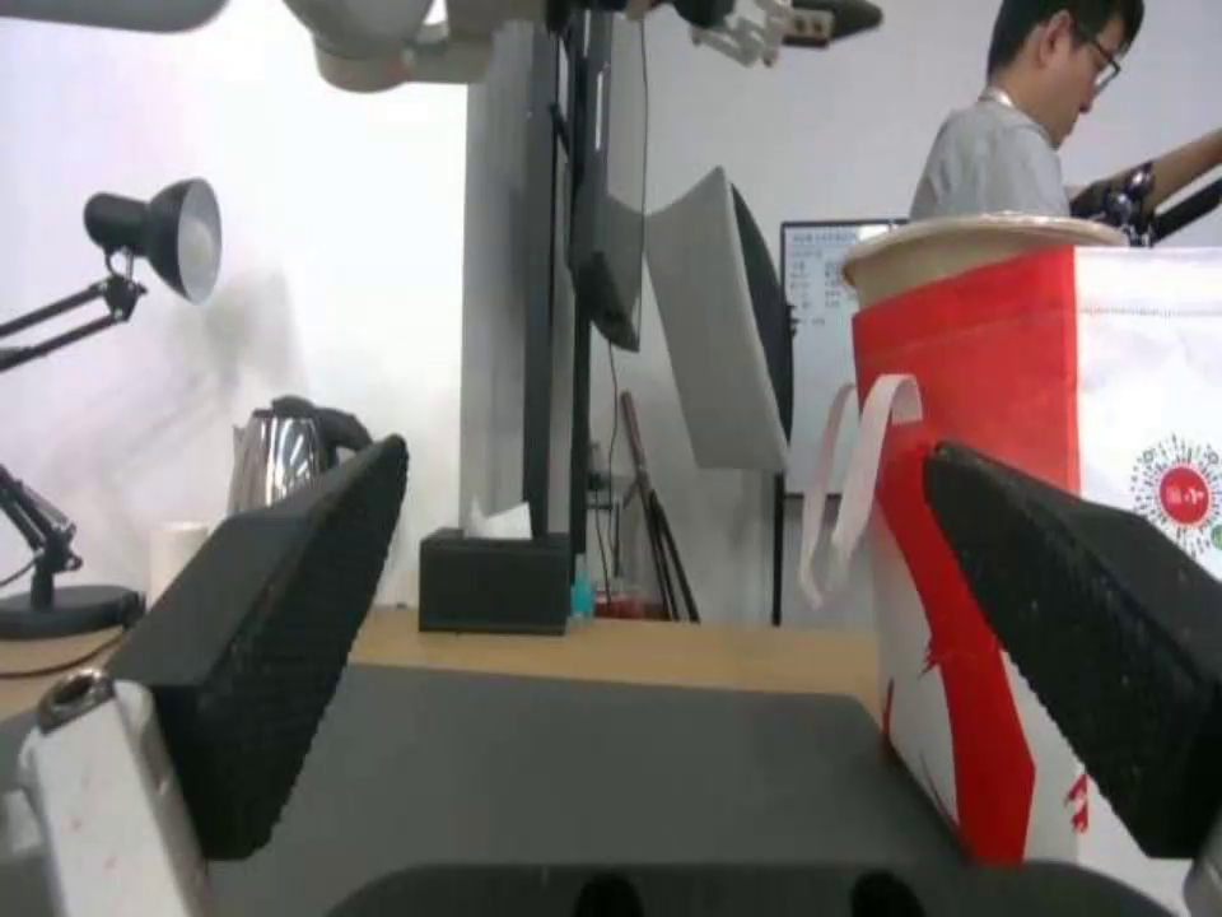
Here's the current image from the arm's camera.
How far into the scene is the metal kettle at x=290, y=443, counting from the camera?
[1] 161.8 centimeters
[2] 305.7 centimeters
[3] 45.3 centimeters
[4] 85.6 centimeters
[4]
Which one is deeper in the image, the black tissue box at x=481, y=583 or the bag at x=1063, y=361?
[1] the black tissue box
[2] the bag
[1]
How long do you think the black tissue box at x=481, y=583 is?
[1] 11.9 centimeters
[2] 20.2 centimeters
[2]
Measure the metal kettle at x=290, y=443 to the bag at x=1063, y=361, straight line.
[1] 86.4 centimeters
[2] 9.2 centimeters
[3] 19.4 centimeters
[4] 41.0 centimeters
[1]
